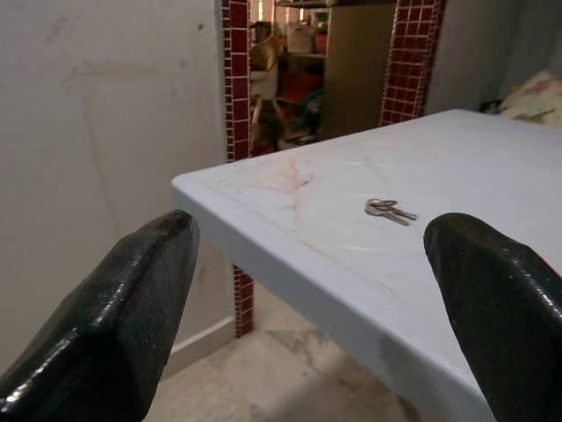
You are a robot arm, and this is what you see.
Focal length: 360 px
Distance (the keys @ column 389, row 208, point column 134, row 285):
0.336 m.
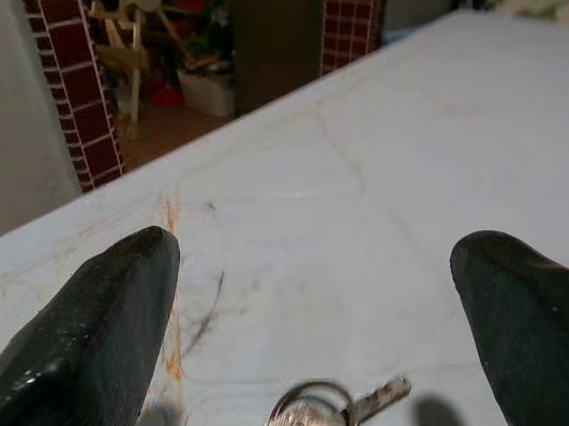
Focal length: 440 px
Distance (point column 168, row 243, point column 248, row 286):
0.090 m.
